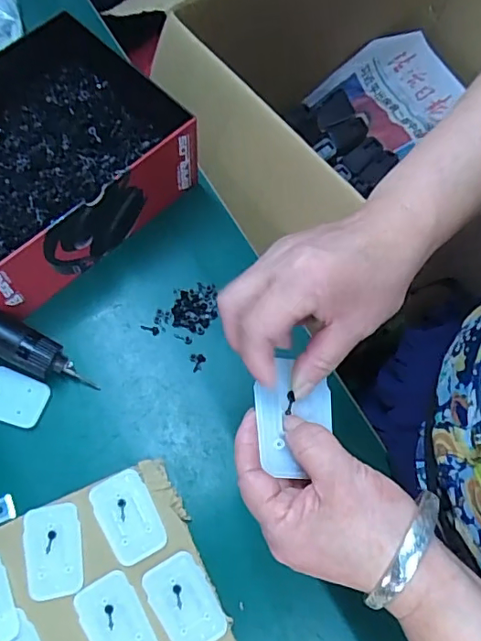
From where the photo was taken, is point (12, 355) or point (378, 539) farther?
point (12, 355)

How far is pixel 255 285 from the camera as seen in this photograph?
11.00 inches

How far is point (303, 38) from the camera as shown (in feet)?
2.53

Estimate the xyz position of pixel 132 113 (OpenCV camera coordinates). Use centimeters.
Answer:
(-11.3, -21.1, 55.5)

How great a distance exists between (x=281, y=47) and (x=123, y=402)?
555mm

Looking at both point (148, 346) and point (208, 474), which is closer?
point (208, 474)

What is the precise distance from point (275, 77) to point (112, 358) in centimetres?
53.7

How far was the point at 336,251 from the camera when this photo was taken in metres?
0.27

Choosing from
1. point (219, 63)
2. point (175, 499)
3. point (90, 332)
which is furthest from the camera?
point (219, 63)

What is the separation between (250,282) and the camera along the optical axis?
0.28 metres

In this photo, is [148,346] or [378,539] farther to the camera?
[148,346]

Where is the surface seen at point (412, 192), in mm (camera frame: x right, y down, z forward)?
(89, -66, 287)

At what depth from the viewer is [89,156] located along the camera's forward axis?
563 mm

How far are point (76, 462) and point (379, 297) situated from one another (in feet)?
0.98

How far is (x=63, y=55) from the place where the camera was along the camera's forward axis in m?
0.55

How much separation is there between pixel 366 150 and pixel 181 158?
1.413 ft

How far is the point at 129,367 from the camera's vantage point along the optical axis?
0.48 m

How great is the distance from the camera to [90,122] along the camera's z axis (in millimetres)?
563

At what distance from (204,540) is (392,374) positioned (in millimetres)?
232

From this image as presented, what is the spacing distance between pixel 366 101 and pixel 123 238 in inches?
22.25

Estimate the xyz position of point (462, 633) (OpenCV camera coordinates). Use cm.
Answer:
(9.7, 13.7, 22.5)

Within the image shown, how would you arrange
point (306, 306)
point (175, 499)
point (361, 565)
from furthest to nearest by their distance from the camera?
1. point (175, 499)
2. point (306, 306)
3. point (361, 565)

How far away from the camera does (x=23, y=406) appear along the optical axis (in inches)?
17.76
